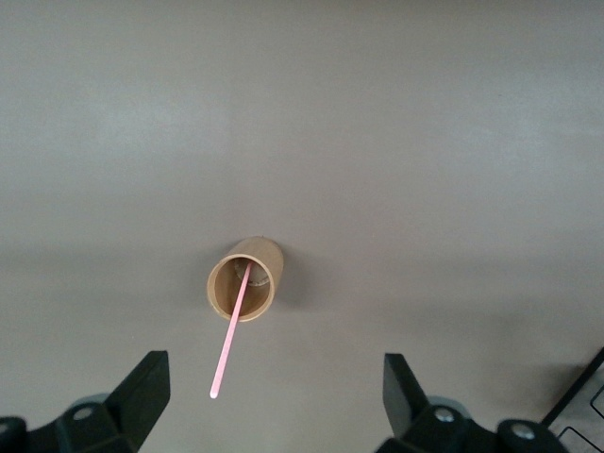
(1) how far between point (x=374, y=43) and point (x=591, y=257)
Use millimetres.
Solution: ~436 millimetres
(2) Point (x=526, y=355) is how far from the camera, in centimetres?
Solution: ~54.9 centimetres
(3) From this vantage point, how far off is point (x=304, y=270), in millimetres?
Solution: ~542 millimetres
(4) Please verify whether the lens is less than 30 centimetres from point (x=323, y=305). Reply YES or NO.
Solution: NO
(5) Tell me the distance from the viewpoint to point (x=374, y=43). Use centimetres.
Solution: ~49.3 centimetres
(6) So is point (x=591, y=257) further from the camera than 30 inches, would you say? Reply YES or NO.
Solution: NO
